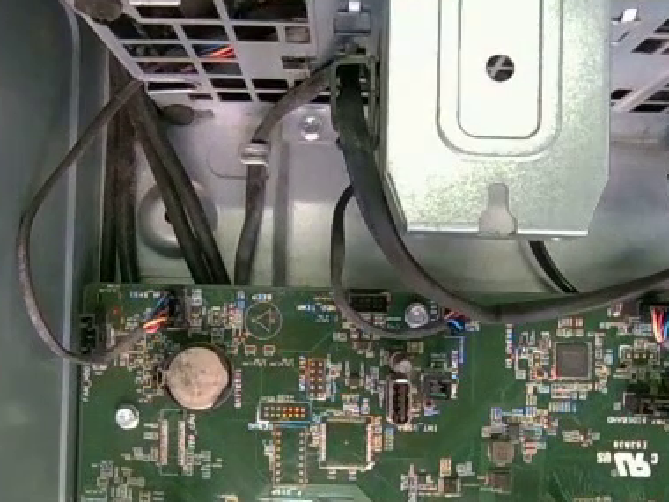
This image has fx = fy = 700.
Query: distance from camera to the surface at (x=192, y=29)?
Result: The surface at (x=192, y=29) sits 186 millimetres from the camera.
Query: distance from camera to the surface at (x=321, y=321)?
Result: The surface at (x=321, y=321) sits 233 millimetres from the camera.
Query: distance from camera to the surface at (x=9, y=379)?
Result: The surface at (x=9, y=379) sits 189 millimetres from the camera.
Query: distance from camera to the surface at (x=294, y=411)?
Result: The surface at (x=294, y=411) sits 231 millimetres from the camera.
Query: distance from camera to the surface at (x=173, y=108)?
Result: The surface at (x=173, y=108) sits 249 millimetres from the camera.
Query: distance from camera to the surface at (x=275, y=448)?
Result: The surface at (x=275, y=448) sits 230 millimetres from the camera.
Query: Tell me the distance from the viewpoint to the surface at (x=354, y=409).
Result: Seen from the camera, the surface at (x=354, y=409) lies at a depth of 231 millimetres.
